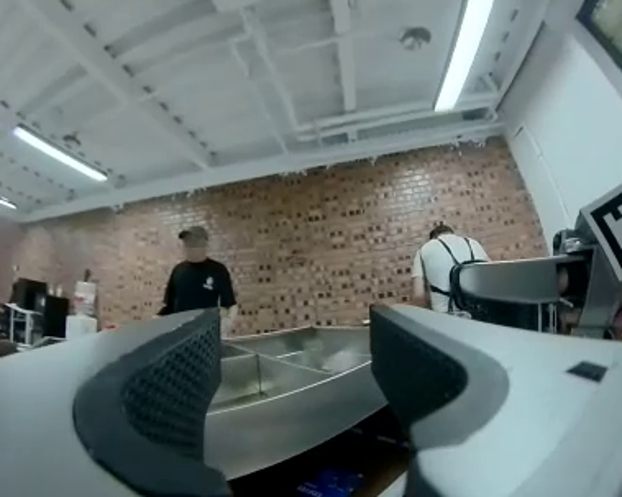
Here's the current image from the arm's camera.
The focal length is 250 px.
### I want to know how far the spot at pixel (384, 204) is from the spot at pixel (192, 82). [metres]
2.18

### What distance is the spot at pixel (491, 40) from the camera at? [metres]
1.46

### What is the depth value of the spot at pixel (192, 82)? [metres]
1.72

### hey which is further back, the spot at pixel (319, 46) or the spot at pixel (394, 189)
spot at pixel (394, 189)

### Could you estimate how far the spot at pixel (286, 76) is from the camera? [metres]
1.79

